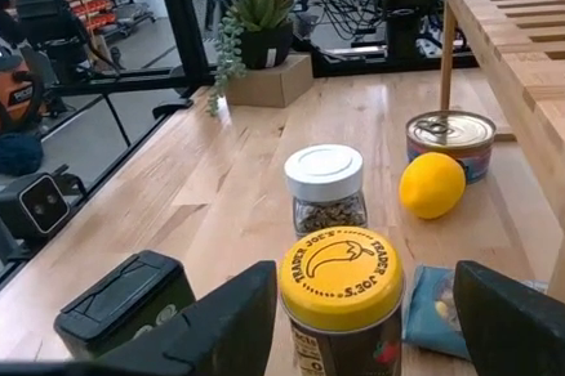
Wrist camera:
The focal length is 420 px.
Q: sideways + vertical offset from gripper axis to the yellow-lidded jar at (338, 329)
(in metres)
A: 0.007 left / 0.038 down
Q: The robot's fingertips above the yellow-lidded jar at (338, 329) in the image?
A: Yes
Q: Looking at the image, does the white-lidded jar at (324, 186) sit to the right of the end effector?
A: No
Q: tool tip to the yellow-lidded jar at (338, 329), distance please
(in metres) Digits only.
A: 0.050
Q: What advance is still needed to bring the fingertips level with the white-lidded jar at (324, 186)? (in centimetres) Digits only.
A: 11.7
